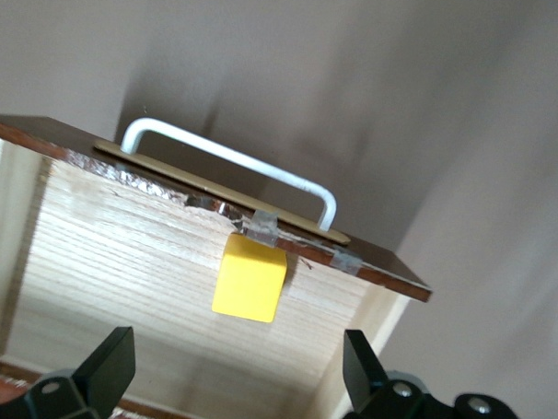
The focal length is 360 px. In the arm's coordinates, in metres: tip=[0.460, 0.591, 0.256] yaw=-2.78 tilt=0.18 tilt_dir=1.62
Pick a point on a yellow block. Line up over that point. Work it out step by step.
Yellow block: at (251, 273)
Where the gripper would land: (266, 195)
Gap right in the image ≈ -0.004 m
Gap up in the image ≈ -0.019 m
Image right, in the arm's axes = (cos(yaw), sin(yaw)) = (cos(-2.78), sin(-2.78)) = (-0.935, -0.354)
Image up, in the arm's axes = (-sin(yaw), cos(yaw)) = (0.354, -0.935)
Move = gap right × image right + gap up × image up = -0.004 × (-0.935, -0.354) + (-0.019) × (0.354, -0.935) = (-0.003, 0.019) m
Target = tip + move = (0.460, 0.591) + (-0.003, 0.019) = (0.457, 0.610) m
Length of the move = √((-0.003)² + 0.019²) = 0.019 m
Lined up before moving (within 0.02 m)? 0.019 < 0.02, so yes
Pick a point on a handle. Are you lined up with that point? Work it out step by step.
Handle: at (139, 126)
Where the gripper would land: (266, 195)
Gap right in the image ≈ -0.084 m
Gap up in the image ≈ 0.088 m
Image right, in the arm's axes = (cos(yaw), sin(yaw)) = (cos(-2.78), sin(-2.78)) = (-0.935, -0.354)
Image up, in the arm's axes = (-sin(yaw), cos(yaw)) = (0.354, -0.935)
Move = gap right × image right + gap up × image up = -0.084 × (-0.935, -0.354) + 0.088 × (0.354, -0.935) = (0.110, -0.053) m
Target = tip + move = (0.460, 0.591) + (0.110, -0.053) = (0.570, 0.538) m
Length of the move = √(0.110² + (-0.053)²) = 0.122 m
Lined up (within 0.02 m)? 0.122 ≥ 0.02, so no
